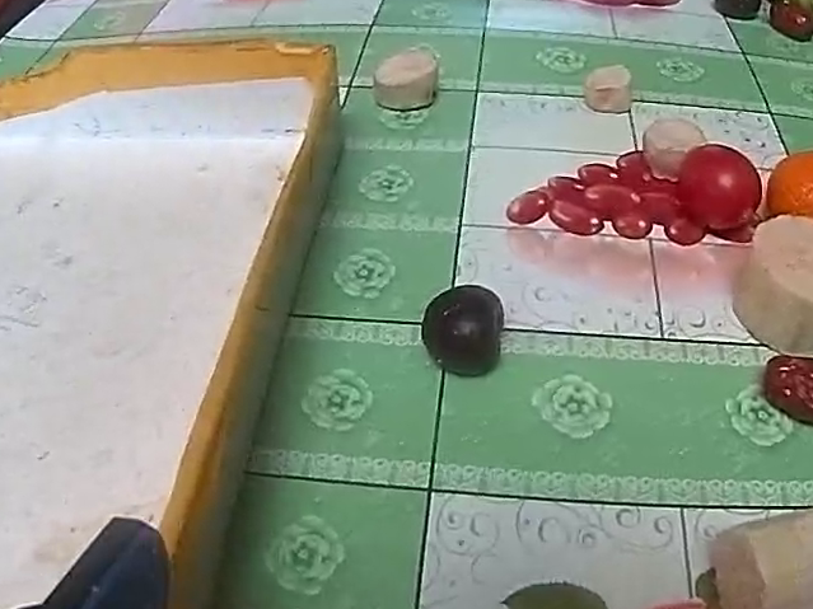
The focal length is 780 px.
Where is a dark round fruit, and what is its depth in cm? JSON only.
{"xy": [466, 319], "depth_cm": 22.2}
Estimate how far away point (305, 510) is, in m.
0.20
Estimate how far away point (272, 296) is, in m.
0.20
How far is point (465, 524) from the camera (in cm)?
19.4
